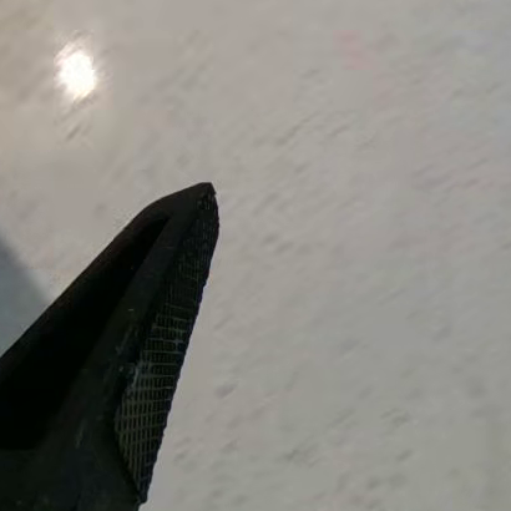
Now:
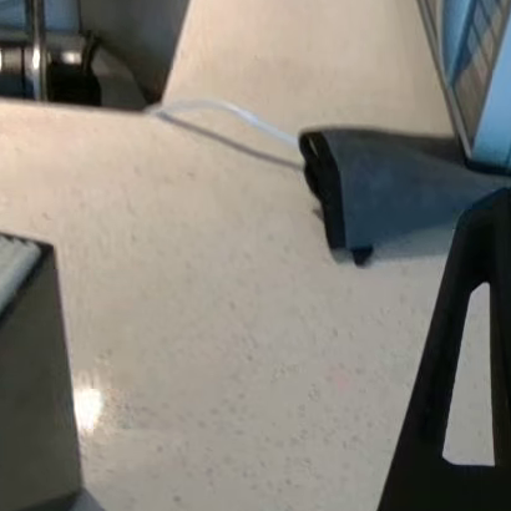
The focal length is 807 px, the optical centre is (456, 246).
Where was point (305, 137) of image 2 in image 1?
out of view
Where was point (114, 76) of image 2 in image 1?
out of view
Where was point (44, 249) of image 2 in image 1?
out of view
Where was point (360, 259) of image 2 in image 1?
out of view
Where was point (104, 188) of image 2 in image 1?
out of view
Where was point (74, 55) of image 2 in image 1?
out of view
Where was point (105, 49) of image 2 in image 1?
out of view
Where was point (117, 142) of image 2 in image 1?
out of view
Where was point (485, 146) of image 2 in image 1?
out of view
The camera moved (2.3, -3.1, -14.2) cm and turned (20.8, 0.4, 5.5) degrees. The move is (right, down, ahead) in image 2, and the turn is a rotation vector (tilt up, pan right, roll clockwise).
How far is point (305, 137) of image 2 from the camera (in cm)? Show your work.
Match in image 1: out of view, so can't triangulate
Depth: about 54.2 cm
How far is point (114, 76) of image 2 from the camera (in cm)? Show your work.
Match in image 1: out of view, so can't triangulate
Depth: about 158.9 cm
